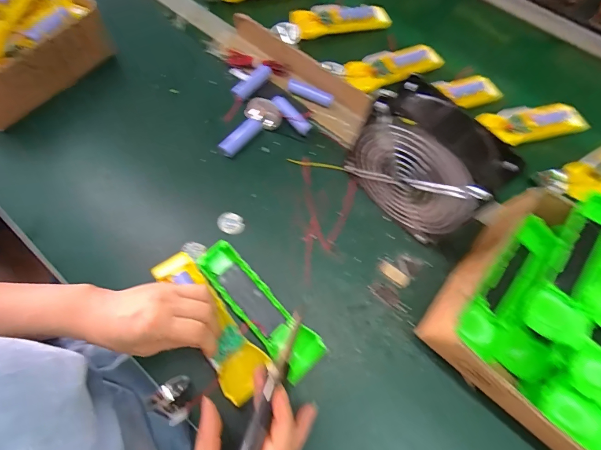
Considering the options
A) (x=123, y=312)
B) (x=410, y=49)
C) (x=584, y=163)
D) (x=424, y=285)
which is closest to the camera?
(x=123, y=312)

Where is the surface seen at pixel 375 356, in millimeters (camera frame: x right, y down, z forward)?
(79, 141, 395)

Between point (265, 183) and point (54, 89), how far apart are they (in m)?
0.320

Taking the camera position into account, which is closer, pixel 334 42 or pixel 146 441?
pixel 146 441

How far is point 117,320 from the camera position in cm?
29.7

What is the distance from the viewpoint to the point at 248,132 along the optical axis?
0.468 meters

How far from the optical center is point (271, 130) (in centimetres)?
48.2

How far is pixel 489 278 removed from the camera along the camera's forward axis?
1.188 ft

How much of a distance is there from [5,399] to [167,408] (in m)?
0.155

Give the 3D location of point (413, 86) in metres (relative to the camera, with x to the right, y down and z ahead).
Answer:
(0.115, -0.144, 0.360)

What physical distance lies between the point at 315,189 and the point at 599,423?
0.347 m

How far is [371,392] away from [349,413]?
3.2 centimetres

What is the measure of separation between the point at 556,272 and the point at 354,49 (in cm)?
46.6

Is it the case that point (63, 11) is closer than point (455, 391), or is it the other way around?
point (455, 391)

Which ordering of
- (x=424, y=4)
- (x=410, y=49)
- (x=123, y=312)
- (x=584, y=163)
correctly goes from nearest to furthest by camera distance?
(x=123, y=312) < (x=584, y=163) < (x=410, y=49) < (x=424, y=4)

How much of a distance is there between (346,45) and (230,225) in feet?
1.326

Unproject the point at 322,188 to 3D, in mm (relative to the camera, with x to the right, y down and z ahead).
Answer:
(28, -50, 463)

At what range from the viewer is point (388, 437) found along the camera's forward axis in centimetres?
36.9

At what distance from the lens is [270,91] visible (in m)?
0.482

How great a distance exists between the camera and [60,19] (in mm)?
413

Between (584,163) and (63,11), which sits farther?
(584,163)

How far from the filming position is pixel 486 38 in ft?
2.843

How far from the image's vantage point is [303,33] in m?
0.553
